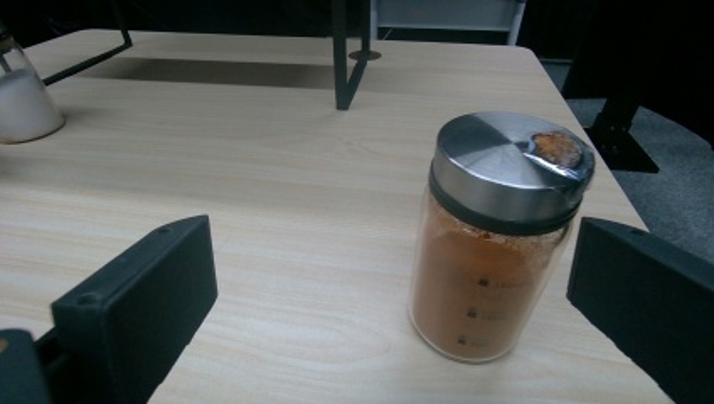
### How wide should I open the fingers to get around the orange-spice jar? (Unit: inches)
1.9

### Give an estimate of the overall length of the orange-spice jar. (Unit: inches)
4.1

